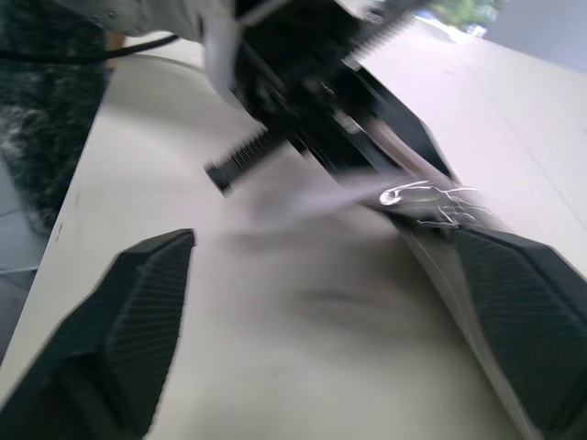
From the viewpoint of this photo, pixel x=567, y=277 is 6.6cm away.
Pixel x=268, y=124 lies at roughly 15.7cm from the camera.
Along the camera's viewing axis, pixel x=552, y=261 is 7.0cm out.
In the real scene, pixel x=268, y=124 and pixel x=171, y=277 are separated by 9.5cm, point to point.
